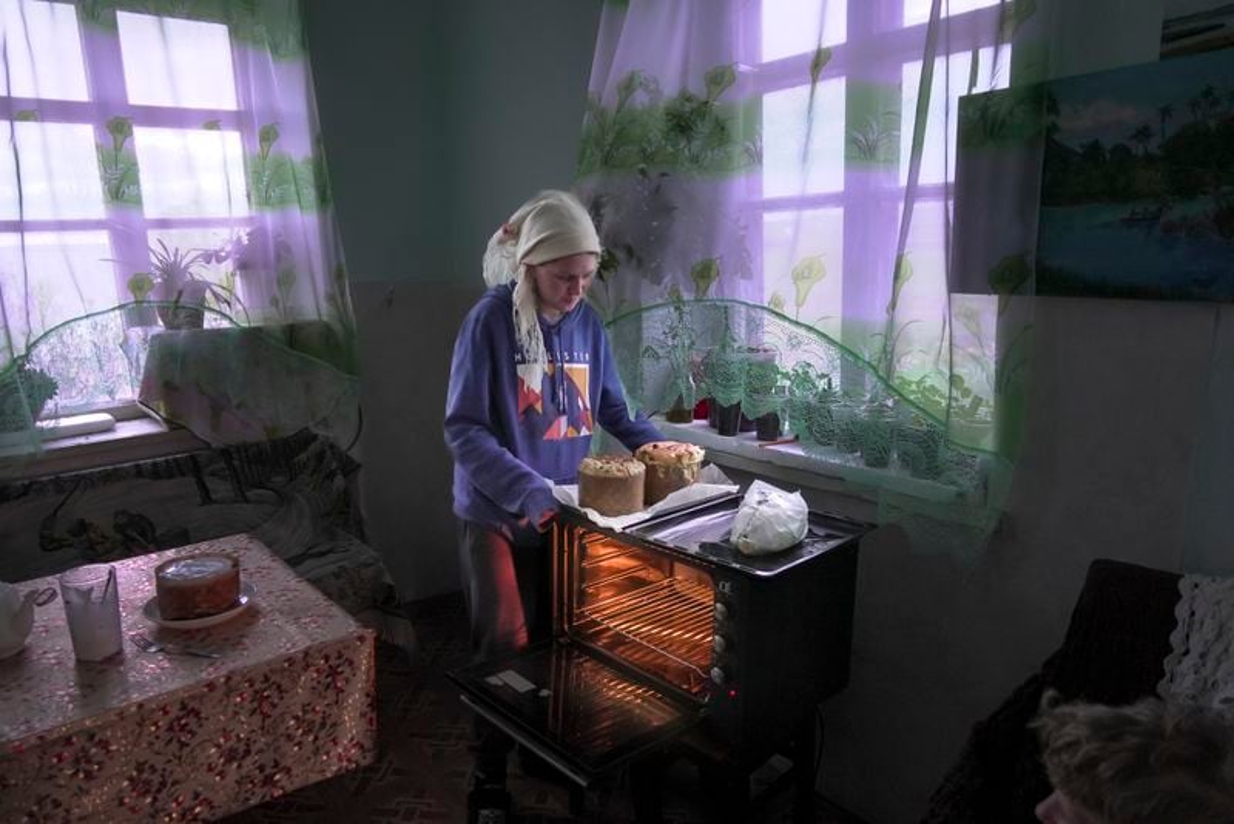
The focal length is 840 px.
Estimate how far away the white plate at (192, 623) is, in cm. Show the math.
Endpoints: (143, 616), (254, 600)
Real span ≈ 22.1 cm
Span in pixels = √((254 − 143)² + (616 − 600)²) = 112 px
Depth = focal length × real span / span in pixels = 840 × 22.1 / 112 = 165.8 cm
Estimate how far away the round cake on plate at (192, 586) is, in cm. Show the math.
Endpoints: (155, 586), (241, 586)
Real span ≈ 17.0 cm
Span in pixels = 241 − 155 = 86 px
Depth = focal length × real span / span in pixels = 840 × 17.0 / 86 = 166.0 cm
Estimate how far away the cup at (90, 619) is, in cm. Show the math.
Endpoints: (85, 565), (101, 662)
Real span ≈ 17.7 cm
Span in pixels = √((101 − 85)² + (662 − 565)²) = 98 px
Depth = focal length × real span / span in pixels = 840 × 17.7 / 98 = 151.7 cm
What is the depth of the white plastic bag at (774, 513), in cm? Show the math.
Endpoints: (731, 525), (808, 525)
Real span ≈ 16.7 cm
Span in pixels = 808 − 731 = 77 px
Depth = focal length × real span / span in pixels = 840 × 16.7 / 77 = 182.2 cm
